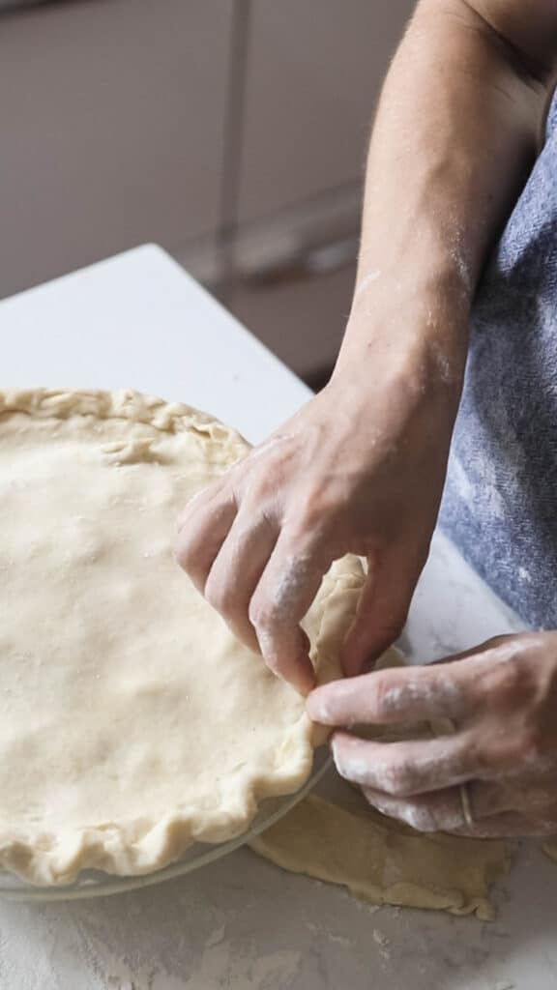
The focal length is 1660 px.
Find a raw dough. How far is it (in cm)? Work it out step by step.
Position in the image: (385, 843)
Endpoints: (289, 812), (489, 883)
Span in pixels = sqrt((489 - 289)^2 + (883 - 812)^2) = 212 px
Physical span: about 11.0 cm
Depth = focal length * physical span / span in pixels = 1660 * 11.0 / 212 = 86.1 cm
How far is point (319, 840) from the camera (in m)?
0.861
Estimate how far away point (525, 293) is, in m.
0.924
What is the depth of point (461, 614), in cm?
98.4
